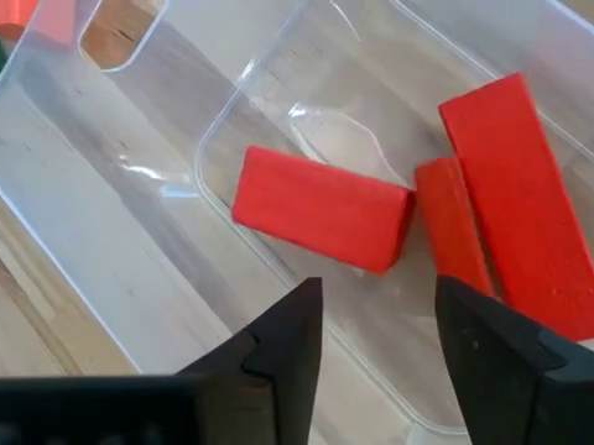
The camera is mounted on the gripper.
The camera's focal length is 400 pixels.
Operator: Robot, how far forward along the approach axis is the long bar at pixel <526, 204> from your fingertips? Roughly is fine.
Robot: 0.03 m
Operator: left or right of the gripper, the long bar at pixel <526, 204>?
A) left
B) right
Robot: B)
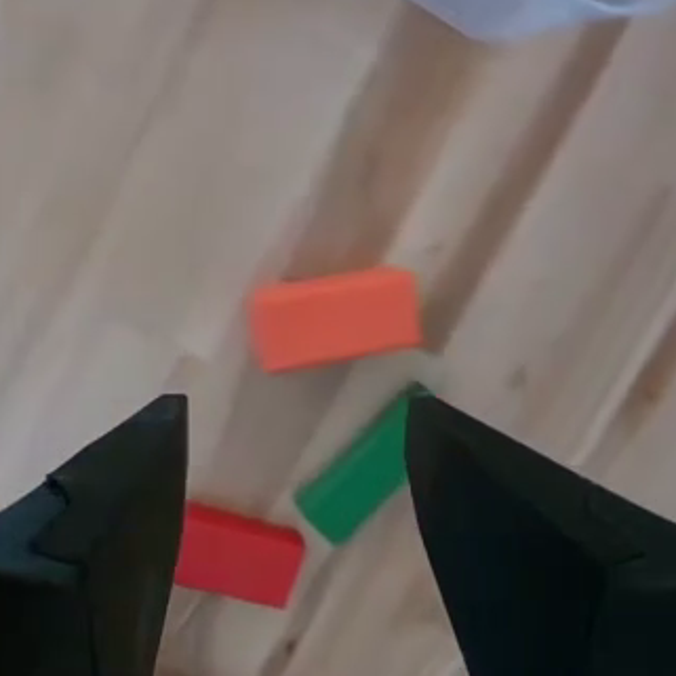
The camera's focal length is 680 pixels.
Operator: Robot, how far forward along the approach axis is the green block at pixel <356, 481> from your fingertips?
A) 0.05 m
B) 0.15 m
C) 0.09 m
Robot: B)
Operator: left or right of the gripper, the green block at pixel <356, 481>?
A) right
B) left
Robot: A)
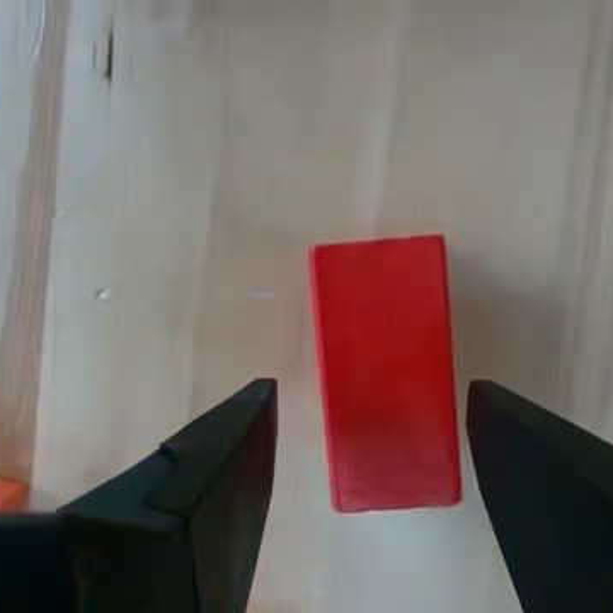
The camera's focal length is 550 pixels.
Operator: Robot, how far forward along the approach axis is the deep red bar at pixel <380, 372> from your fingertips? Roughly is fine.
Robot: 0.01 m
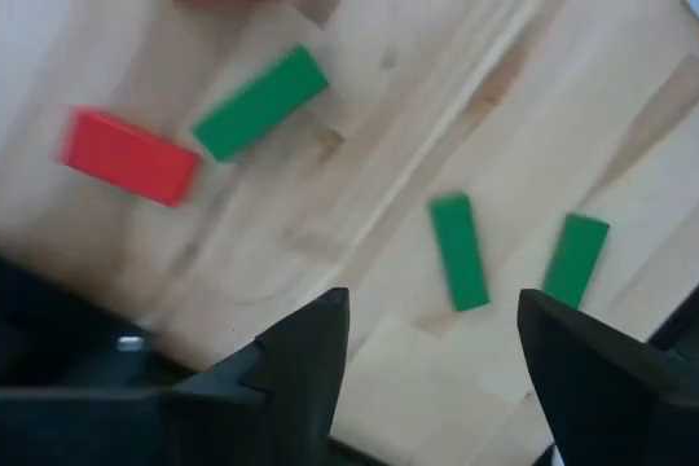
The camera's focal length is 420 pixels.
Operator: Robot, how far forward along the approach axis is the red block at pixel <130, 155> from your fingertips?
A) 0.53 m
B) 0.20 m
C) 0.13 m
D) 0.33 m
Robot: C)
